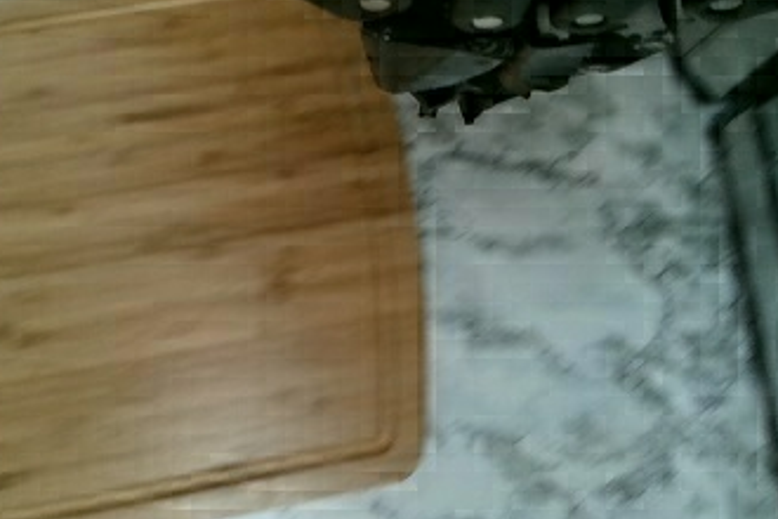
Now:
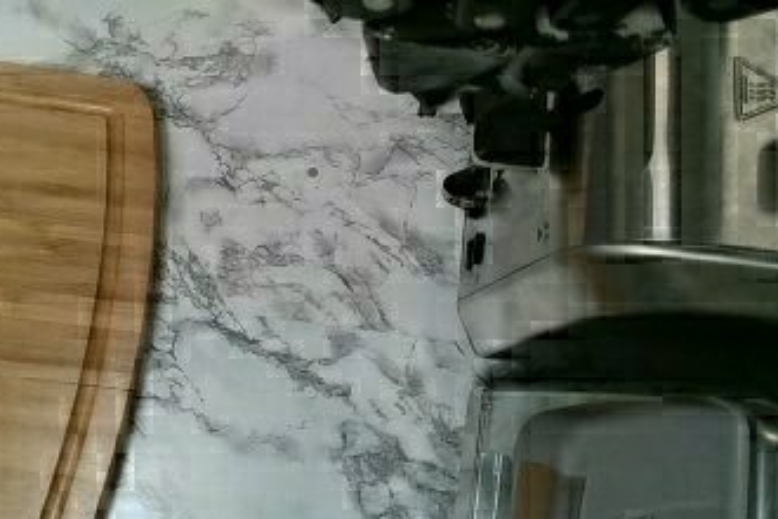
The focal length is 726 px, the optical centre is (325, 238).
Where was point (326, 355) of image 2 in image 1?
[566, 151]
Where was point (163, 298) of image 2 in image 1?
[406, 144]
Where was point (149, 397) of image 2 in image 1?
[425, 234]
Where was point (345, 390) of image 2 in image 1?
[593, 177]
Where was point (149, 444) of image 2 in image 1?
[442, 273]
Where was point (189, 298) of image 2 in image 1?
[429, 138]
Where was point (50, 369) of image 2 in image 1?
[339, 227]
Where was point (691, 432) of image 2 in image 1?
out of view
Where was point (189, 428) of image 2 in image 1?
[469, 250]
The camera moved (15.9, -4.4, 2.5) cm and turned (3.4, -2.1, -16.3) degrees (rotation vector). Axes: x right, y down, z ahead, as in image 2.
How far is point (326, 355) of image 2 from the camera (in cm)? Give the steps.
Match in image 1: (566, 151)
Lens distortion: small
With the camera's turn undone = (566, 151) rotated by (-3.4, 2.1, 16.3) degrees = (604, 269)
Disparity in x = 604 - 326 = 278 px
Pixels from centre = 604 - 325 = 279 px
Depth = (focal length × move right - pixels from centre × move ahead) / disparity = (726 × 15.9 - 279 × 2.5) / 278 = (11543.4 - 697.5) / 278 = 10845.9 / 278 = 39.0 cm
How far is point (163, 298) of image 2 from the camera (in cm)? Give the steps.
Match in image 1: (406, 144)
Lens distortion: small
With the camera's turn undone = (406, 144) rotated by (-3.4, 2.1, 16.3) degrees = (449, 217)
Disparity in x = 449 - 163 = 286 px
Pixels from centre = 449 - 325 = 124 px
Depth = (focal length × move right - pixels from centre × move ahead) / disparity = (726 × 15.9 - 124 × 2.5) / 286 = (11543.4 - 310) / 286 = 11233.4 / 286 = 39.3 cm
